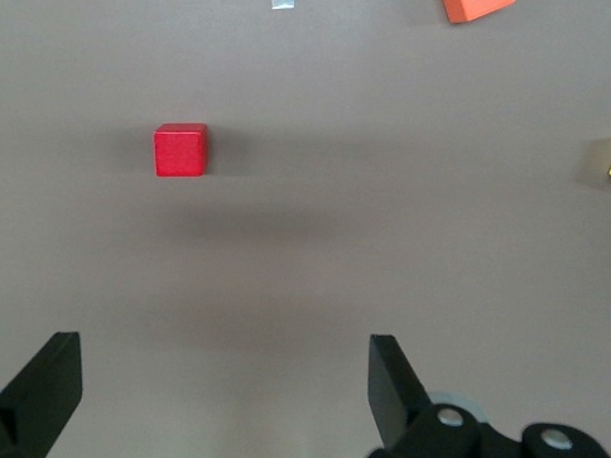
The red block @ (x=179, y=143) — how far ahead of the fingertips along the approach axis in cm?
33.8
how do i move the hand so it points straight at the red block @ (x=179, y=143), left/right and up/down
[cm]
6.9 left, 5.0 up
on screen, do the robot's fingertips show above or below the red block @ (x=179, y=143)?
below
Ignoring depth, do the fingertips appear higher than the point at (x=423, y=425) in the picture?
yes
